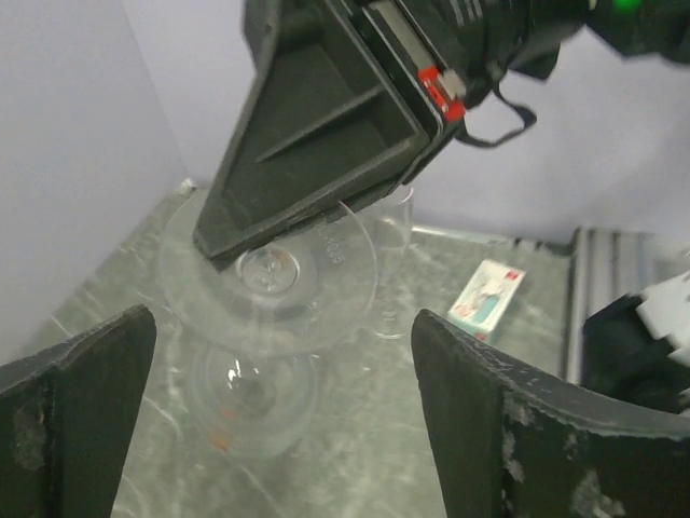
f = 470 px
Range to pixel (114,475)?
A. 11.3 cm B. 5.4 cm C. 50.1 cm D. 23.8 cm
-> A
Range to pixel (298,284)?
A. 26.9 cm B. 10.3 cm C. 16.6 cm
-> C
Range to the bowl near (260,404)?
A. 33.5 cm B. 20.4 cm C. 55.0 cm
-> C
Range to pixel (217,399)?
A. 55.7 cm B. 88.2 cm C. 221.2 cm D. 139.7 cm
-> A
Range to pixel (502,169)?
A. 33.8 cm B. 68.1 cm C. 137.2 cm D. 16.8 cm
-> B
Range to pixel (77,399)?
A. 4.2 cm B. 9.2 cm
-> B
